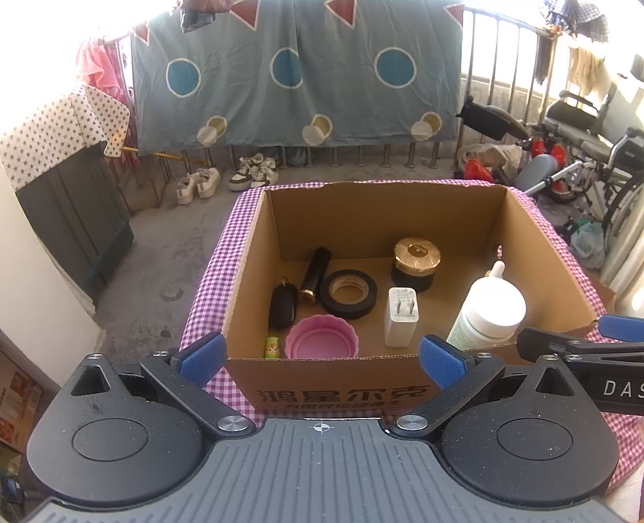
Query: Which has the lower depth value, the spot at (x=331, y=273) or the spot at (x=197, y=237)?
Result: The spot at (x=331, y=273)
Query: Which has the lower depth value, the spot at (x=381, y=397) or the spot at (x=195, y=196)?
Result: The spot at (x=381, y=397)
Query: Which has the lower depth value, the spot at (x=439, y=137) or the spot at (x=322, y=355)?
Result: The spot at (x=322, y=355)
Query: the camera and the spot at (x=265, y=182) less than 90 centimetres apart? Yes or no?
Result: No
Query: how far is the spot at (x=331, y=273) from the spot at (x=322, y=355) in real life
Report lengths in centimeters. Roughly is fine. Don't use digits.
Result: Ten centimetres
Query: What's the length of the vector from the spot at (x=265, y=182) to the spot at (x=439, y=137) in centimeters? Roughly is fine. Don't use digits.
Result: Ninety-six centimetres
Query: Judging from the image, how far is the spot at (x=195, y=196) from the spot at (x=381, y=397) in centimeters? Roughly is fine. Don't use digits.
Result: One hundred fifty-one centimetres
